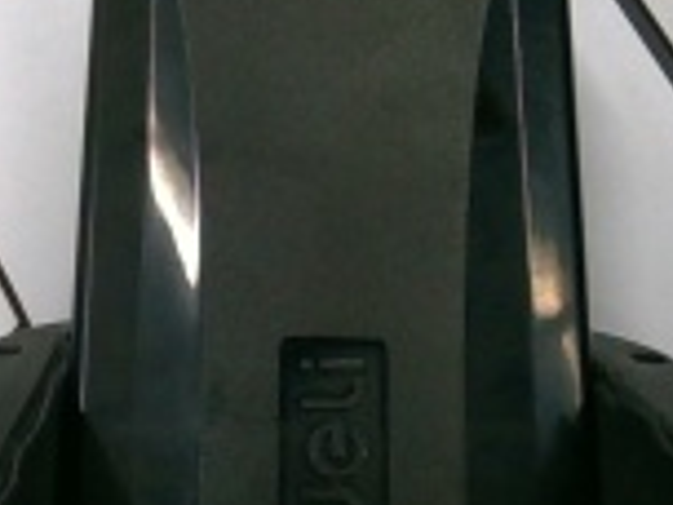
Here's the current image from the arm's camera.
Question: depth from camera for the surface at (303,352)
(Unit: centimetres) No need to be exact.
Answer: 8 centimetres.

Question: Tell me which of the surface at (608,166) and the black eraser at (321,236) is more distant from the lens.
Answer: The surface at (608,166).

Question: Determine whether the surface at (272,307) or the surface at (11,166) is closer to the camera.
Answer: The surface at (272,307).

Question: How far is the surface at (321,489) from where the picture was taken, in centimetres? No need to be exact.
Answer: 8 centimetres.

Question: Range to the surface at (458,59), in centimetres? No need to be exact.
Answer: 9 centimetres.

